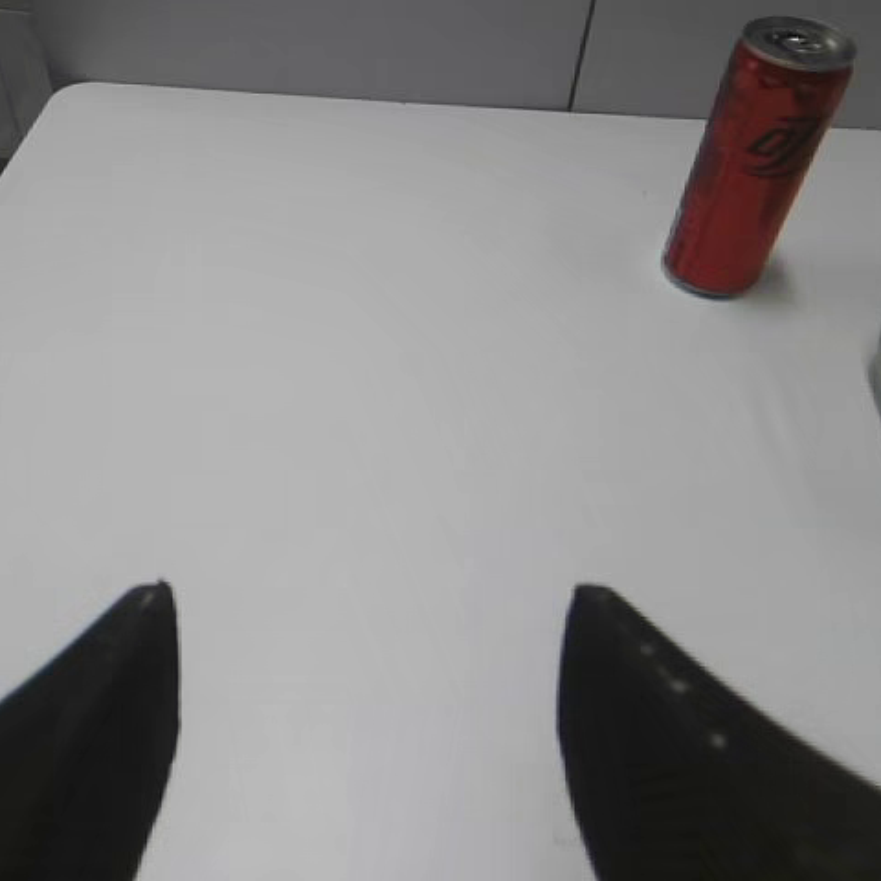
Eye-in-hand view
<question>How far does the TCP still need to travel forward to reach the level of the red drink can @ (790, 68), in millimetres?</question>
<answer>358</answer>
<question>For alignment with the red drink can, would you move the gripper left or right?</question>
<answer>right</answer>
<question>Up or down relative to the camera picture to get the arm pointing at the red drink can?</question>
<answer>up</answer>
